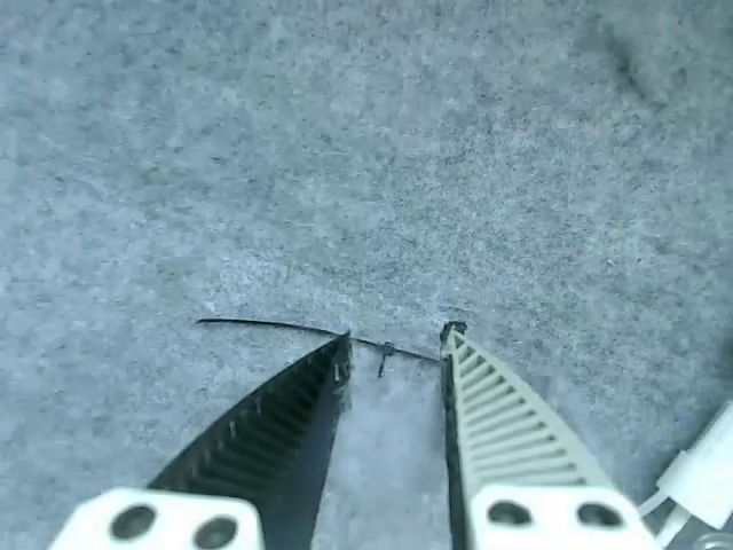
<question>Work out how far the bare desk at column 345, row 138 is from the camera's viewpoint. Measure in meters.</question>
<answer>That's 0.193 m.</answer>
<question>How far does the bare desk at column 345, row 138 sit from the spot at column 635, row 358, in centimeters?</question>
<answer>Around 13.5 cm, point to point.</answer>
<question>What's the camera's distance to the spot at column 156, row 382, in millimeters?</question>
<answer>I'd say 211 mm.</answer>
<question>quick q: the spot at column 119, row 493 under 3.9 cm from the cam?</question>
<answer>no</answer>
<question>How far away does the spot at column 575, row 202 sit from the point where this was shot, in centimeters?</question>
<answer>About 18.8 cm.</answer>
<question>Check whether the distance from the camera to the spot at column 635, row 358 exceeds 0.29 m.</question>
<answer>no</answer>
